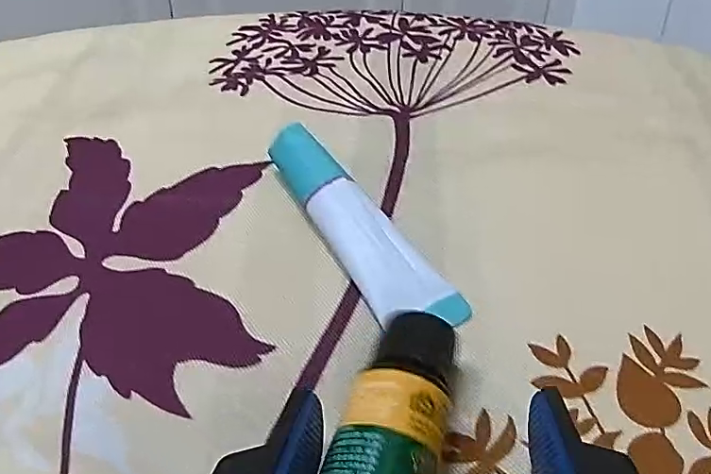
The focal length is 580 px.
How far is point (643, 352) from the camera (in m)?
0.151
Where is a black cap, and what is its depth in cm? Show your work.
Pixel: (416, 342)
Edge pixels: (384, 333), (454, 356)
Size in pixels = √((454 − 384)² + (356 − 333)²) = 74 px
Physical size ≈ 1.7 cm
Depth = focal length × physical size / size in pixels = 580 × 1.7 / 74 = 13.3 cm
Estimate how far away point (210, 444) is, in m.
0.129
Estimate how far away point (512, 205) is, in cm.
18.8
